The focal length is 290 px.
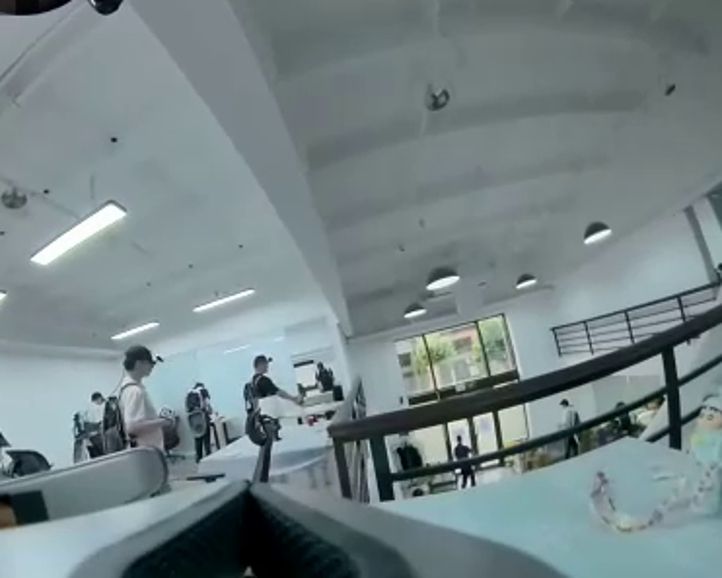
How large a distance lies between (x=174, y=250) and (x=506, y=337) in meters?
7.218

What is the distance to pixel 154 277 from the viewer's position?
4385mm

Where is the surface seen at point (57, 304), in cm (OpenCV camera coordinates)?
(-537.9, 3.3, 355.1)

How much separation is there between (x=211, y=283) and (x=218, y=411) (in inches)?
100.48

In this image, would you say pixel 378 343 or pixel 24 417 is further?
pixel 378 343

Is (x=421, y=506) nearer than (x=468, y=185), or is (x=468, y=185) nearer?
(x=421, y=506)

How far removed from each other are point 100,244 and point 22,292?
1972 mm

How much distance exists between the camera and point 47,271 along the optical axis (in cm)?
279.9

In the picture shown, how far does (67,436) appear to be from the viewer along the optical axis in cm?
316.0

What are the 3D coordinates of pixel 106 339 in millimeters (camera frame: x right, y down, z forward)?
(-5079, 869, 4460)

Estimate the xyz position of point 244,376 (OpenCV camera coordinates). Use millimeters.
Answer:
(-2109, 1609, 5001)

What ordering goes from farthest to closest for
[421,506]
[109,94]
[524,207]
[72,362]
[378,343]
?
1. [378,343]
2. [524,207]
3. [72,362]
4. [109,94]
5. [421,506]

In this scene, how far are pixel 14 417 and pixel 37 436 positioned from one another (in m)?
0.570

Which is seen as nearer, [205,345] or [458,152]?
[458,152]

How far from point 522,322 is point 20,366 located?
10.439 m

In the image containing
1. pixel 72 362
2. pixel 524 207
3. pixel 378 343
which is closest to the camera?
pixel 72 362

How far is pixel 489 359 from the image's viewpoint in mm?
6882

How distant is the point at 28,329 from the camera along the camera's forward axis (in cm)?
294.1

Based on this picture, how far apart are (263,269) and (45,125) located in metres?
4.368

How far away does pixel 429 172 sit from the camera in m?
4.284

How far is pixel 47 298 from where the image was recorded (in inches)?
128.50

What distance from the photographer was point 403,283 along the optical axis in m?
7.326

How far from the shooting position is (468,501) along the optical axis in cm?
77.5
